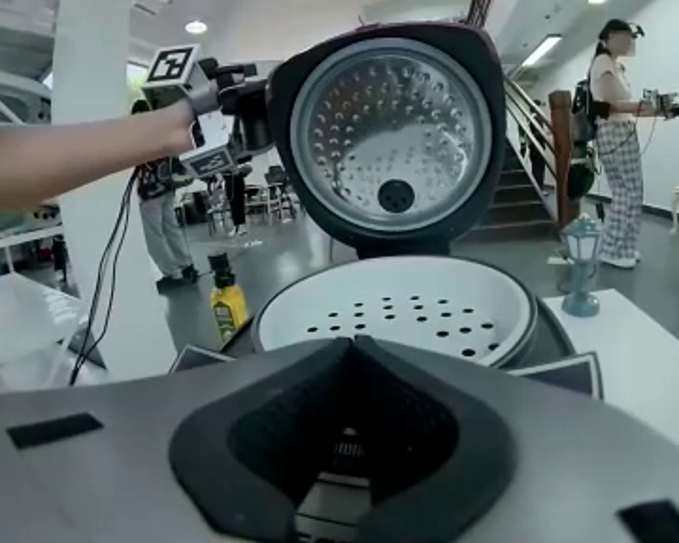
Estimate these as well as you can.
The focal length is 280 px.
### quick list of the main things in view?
rice cooker, steamer basket, bottle, small lantern, gripper, people, stairs

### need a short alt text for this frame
Gripper-camera view of an open rice cooker with a perforated white steamer basket, as a hand-worn device holds the lid.

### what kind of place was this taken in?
It's a large indoor room with a grey floor, white pillar and a staircase at the back.

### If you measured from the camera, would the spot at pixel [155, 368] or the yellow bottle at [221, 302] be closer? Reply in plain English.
It's the yellow bottle at [221, 302].

